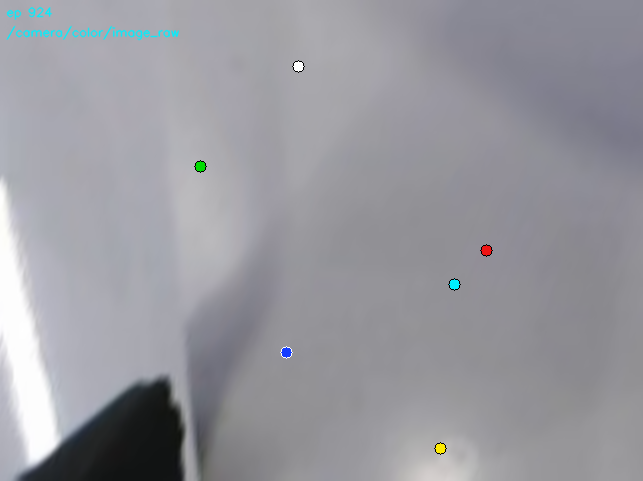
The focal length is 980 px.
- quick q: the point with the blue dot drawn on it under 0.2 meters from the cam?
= yes
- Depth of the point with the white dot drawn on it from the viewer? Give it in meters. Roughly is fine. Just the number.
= 0.09
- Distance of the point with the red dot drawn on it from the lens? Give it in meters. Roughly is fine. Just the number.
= 0.10
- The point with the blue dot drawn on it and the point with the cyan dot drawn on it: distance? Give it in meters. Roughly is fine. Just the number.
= 0.02
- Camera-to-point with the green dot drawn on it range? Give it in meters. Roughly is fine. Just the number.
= 0.10
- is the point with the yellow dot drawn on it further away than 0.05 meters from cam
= yes
